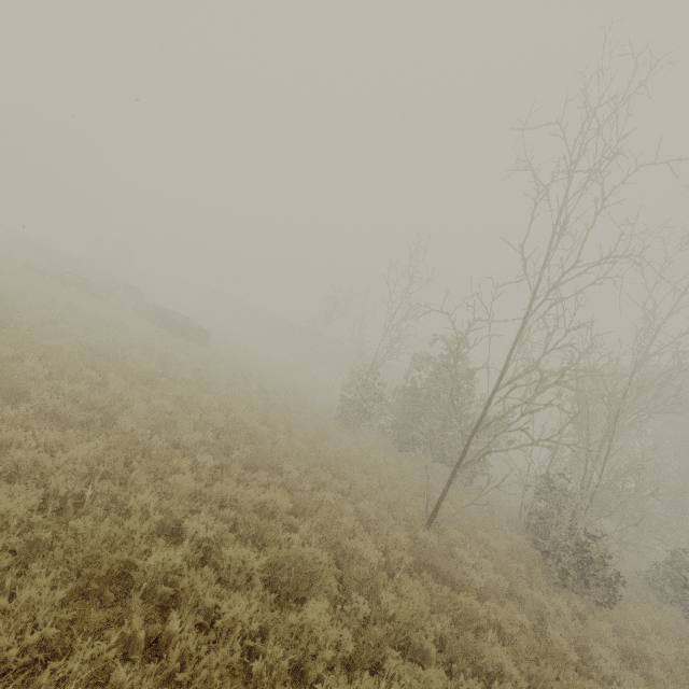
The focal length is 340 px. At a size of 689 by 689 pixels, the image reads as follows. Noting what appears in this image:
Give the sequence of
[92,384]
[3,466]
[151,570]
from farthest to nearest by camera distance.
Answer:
[92,384] → [3,466] → [151,570]

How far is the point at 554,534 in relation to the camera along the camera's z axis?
11.2 m

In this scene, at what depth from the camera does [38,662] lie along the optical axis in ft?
10.6

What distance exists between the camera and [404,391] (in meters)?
18.1

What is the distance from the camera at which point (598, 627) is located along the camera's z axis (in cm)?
793

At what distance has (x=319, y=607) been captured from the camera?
461cm

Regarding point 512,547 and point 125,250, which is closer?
point 512,547

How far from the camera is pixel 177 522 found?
5.53 metres

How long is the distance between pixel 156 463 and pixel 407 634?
5236mm

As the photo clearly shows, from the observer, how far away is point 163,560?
15.1ft

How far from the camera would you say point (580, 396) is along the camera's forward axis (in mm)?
14297

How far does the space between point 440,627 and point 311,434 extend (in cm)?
897

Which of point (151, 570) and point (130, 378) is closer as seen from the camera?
point (151, 570)

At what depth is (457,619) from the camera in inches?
255

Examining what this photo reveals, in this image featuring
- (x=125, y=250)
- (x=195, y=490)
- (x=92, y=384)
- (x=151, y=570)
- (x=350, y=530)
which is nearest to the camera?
(x=151, y=570)

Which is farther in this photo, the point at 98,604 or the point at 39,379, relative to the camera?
the point at 39,379

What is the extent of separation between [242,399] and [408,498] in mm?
7416

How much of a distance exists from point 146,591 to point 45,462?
2.47 m

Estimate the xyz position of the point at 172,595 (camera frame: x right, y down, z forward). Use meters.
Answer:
(-2.28, 3.34, 4.57)
